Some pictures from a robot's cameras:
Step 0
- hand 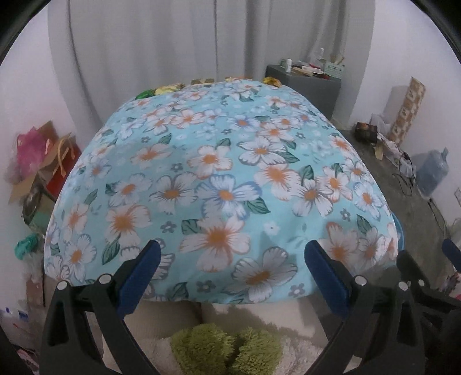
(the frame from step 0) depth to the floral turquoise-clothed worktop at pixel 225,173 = 0.230 m
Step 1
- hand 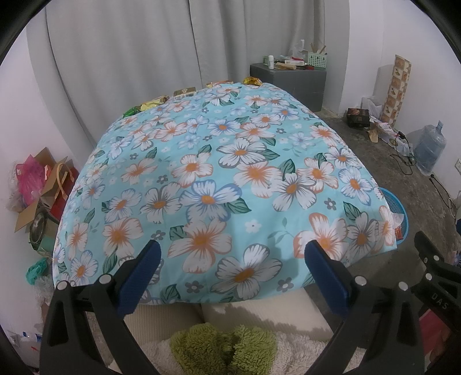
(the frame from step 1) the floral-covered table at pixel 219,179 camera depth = 0.236 m
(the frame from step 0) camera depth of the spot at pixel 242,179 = 0.222 m
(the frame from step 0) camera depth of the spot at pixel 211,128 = 0.303 m
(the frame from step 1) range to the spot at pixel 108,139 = 0.384 m
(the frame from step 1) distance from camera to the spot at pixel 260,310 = 0.188 m
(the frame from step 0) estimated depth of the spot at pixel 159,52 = 0.771 m
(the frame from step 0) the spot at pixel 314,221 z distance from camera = 0.184 m
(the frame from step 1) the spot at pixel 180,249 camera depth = 0.178 m
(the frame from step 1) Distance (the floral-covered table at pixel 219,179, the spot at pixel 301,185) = 0.108 m
